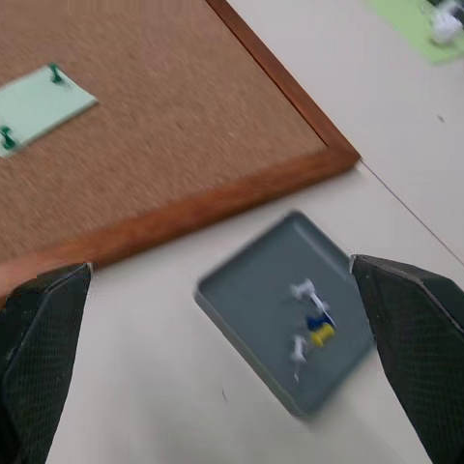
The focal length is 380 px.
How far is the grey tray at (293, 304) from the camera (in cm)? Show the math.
True span ~ 9.1 cm
Endpoints: (245, 247), (349, 371)
Span in the image = sqrt((349 - 245)**2 + (371 - 247)**2) = 162 px
Distance from the camera = focal length * true span / span in the image = 380 * 9.1 / 162 = 21.3 cm
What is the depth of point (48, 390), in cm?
7.3
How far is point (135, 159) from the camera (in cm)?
24.6
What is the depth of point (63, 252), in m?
0.205
